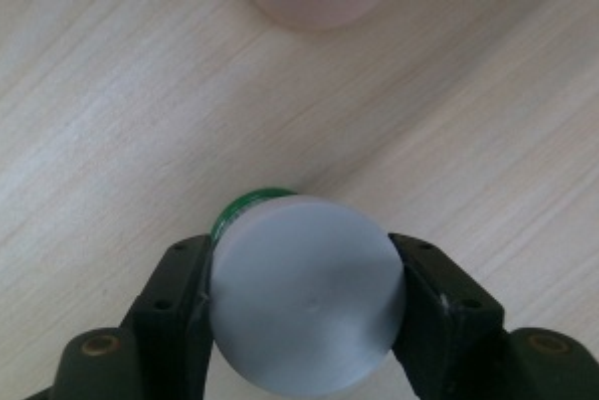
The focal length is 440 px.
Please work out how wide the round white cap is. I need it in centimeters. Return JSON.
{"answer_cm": 3.9}
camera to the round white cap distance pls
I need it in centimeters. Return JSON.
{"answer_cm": 8.7}
